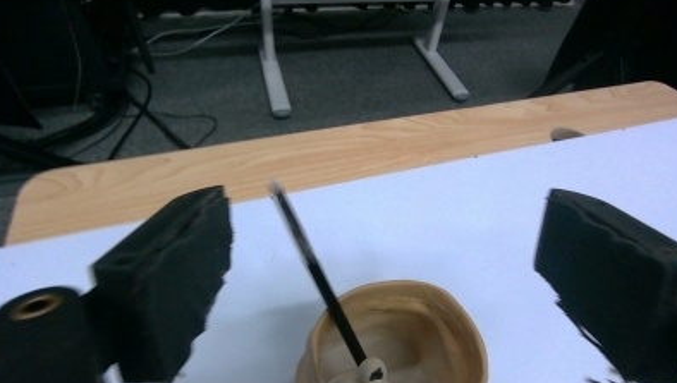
<question>distance camera the spot at pixel <595, 60>
(Unit: mm)</question>
<answer>1255</answer>
<question>Measure the spot at pixel <47, 213> to the spot at pixel <595, 60>, straight line. (Unit: mm)</question>
<answer>1545</answer>
<question>depth of the spot at pixel <133, 225>
(Unit: mm)</question>
<answer>280</answer>
<question>Need depth of the spot at pixel <366, 50> from the camera. (Unit: mm)</question>
<answer>1710</answer>
<question>How much farther from the camera is the spot at pixel <516, 24> than the spot at pixel <47, 213>, in mm?</question>
<answer>1708</answer>
<question>At what distance from the camera does the spot at pixel <160, 332> appear, in mm?</question>
<answer>64</answer>
<question>Work out how far the spot at pixel <564, 172> is from the camera's viewpoint. (Unit: mm)</question>
<answer>353</answer>
<question>For the log: distance between the spot at pixel <366, 50> and the spot at pixel <160, 332>, in mm?</question>
<answer>1786</answer>
